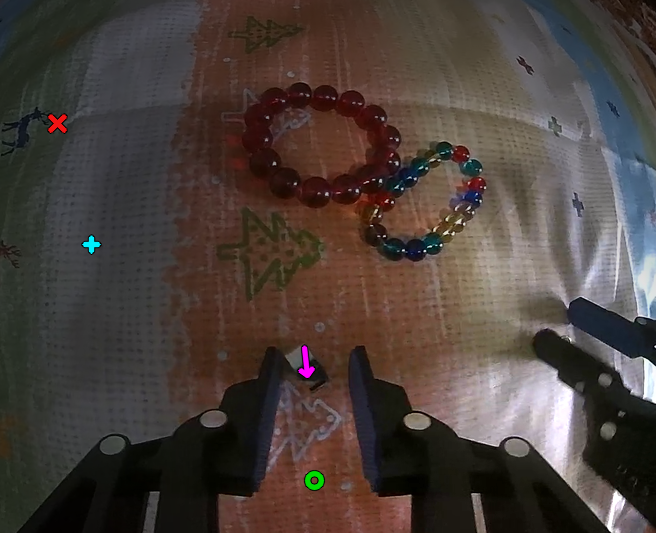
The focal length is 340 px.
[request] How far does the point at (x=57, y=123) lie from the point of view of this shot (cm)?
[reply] 12.3cm.
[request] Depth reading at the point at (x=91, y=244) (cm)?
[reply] 11.6cm.
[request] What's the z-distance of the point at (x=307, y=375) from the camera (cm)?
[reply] 12.3cm.
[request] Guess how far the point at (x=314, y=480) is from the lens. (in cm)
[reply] 11.4cm.
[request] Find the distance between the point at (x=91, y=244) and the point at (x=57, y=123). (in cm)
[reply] 8.1cm.
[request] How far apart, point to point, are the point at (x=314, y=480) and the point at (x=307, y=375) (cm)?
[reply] 4.5cm.
